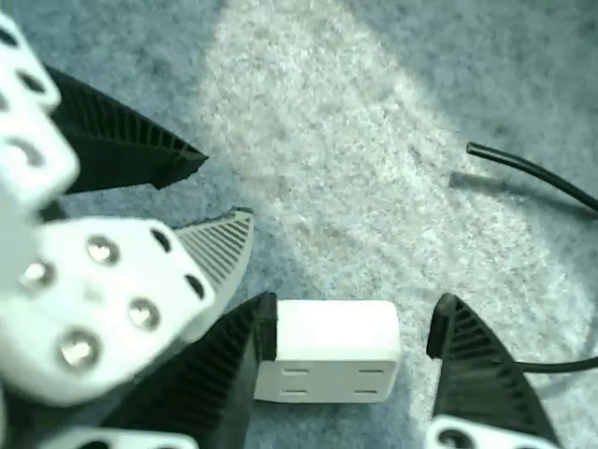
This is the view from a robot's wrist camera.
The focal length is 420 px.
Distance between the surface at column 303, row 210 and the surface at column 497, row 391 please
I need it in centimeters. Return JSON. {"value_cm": 8}
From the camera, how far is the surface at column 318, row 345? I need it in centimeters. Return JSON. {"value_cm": 11}
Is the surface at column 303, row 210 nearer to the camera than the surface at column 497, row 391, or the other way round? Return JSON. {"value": "surface at column 497, row 391"}
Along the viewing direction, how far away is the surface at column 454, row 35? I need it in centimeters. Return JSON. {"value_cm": 16}
